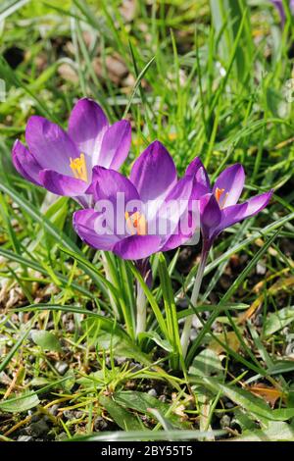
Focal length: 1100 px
point (181, 189) depth value: 46.3 cm
lens-to-broad green leaf near (121, 415) distance: 48.5 cm
the crocus petal near (174, 211) depth: 46.8 cm
measured depth of the open crocus bloom near (138, 208): 47.2 cm
depth at point (261, 179): 60.3 cm
Euclidean distance the open crocus bloom near (138, 208) to the broad green leaf near (121, 415): 9.2 cm
the clump of crocuses z distance from camera: 46.7 cm
